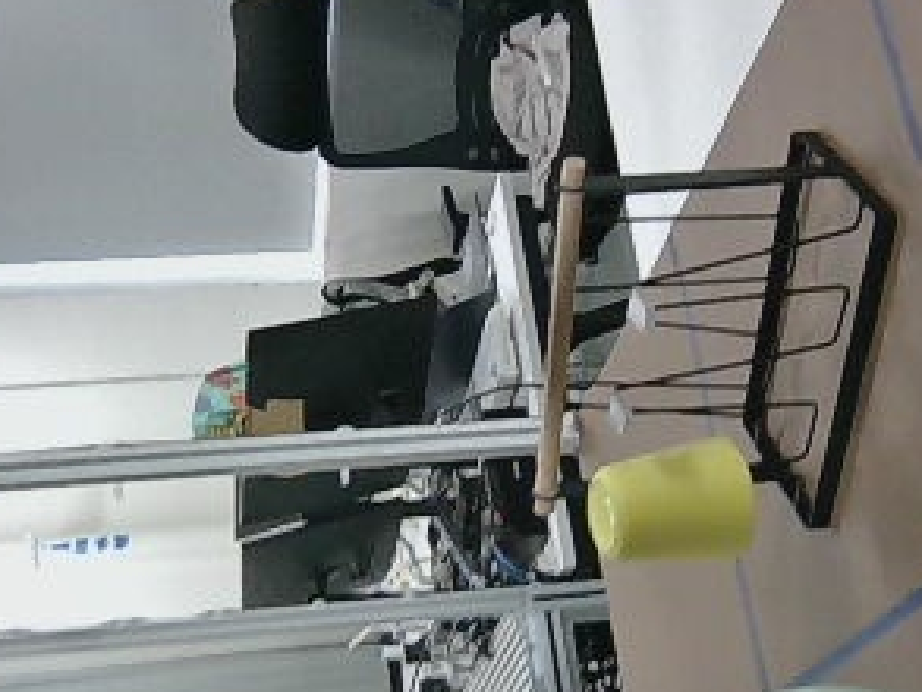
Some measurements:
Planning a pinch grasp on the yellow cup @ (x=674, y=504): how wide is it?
The yellow cup @ (x=674, y=504): about 67 mm.
